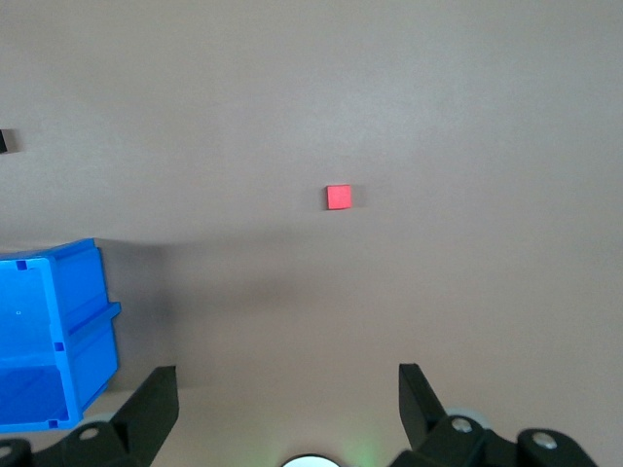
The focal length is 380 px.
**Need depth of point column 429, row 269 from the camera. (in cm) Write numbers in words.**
sixty-four centimetres

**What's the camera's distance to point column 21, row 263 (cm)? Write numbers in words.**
forty-eight centimetres

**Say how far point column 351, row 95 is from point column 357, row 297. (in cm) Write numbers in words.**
thirty-three centimetres

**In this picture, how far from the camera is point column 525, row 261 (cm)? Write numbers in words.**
sixty-three centimetres

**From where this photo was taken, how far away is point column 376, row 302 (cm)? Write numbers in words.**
sixty-five centimetres

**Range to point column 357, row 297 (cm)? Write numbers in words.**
sixty-five centimetres

